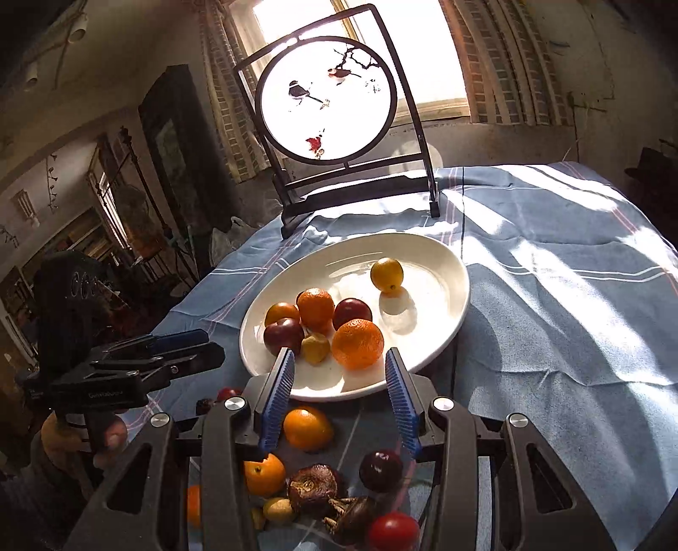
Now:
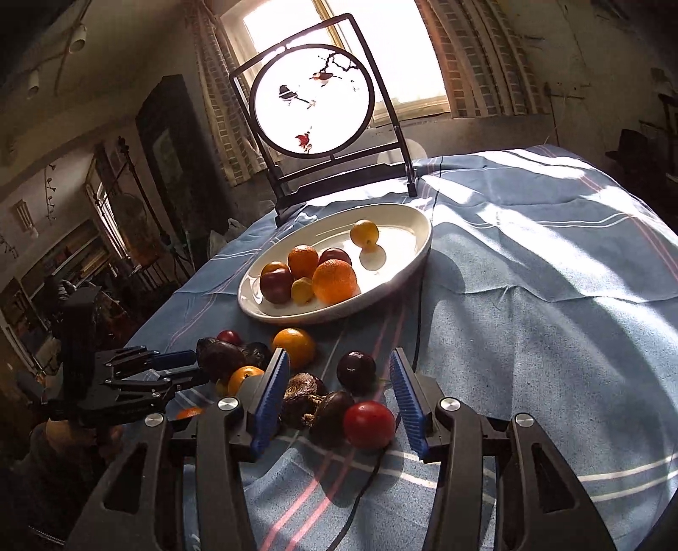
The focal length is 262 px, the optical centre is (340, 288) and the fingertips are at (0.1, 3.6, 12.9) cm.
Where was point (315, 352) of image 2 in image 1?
[332, 436]
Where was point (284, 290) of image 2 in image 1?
[293, 343]
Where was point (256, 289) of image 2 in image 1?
[259, 338]
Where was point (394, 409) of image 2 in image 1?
[418, 510]
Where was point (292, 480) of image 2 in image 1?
out of view
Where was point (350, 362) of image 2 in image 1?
[375, 462]
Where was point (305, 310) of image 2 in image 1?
[320, 379]
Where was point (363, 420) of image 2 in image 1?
[390, 535]
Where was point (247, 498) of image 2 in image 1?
out of view
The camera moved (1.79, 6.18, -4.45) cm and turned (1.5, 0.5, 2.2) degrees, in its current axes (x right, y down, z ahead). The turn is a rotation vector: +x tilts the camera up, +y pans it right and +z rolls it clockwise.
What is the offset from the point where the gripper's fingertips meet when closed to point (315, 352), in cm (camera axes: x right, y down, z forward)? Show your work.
Same point in image 1: (332, 436)
Lens distortion: too large to triangulate
Depth ≈ 21.5 cm
Right of the camera ≈ -2.2 cm
Down from the camera ≈ 5.4 cm
From the fingertips = (right, down, depth) − fingertips = (-2.2, 5.4, 21.5) − (0.1, 3.6, 12.9) = (-2.3, 1.8, 8.6) cm
Between the fingers? no
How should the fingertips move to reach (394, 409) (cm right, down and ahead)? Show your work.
Same point in image 1: (418, 510)
Lens distortion: too large to triangulate
Depth ≈ 15.7 cm
Right of the camera ≈ 3.5 cm
Down from the camera ≈ 8.0 cm
From the fingertips = (right, down, depth) − fingertips = (3.5, 8.0, 15.7) − (0.1, 3.6, 12.9) = (3.4, 4.4, 2.8) cm
Between the fingers? no
